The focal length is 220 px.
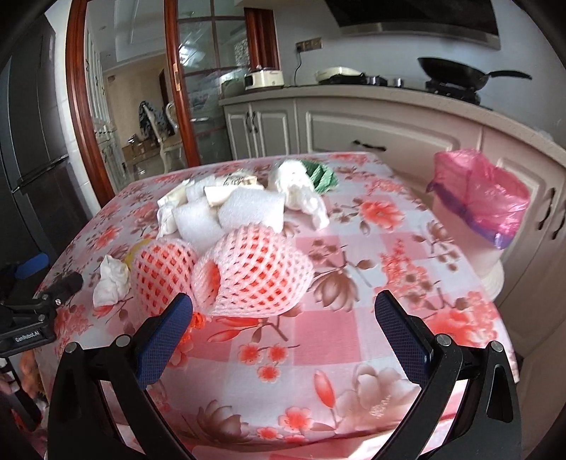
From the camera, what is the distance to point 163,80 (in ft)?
12.161

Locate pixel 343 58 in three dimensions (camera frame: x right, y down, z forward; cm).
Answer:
(37.3, -110.8, 101.3)

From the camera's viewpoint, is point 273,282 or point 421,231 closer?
point 273,282

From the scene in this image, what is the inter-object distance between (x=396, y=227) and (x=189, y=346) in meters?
0.300

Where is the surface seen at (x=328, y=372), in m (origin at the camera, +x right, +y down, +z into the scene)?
(0.036, 0.112, 0.149)

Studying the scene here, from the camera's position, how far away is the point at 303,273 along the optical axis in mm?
182

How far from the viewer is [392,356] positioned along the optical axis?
149 mm

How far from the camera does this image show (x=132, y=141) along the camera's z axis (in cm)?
409.5

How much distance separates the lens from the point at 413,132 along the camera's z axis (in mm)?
522

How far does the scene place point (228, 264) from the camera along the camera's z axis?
14.6cm

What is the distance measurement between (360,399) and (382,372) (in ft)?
0.099

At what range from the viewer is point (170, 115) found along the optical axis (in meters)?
2.900

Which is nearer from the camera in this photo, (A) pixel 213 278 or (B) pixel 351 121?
(A) pixel 213 278

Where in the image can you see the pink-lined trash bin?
(485,202)

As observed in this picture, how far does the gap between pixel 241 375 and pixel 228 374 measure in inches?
0.46

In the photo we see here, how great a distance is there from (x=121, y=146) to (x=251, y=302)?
231.70 inches

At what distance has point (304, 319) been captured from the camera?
0.633 ft

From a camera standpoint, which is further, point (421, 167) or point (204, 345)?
point (421, 167)
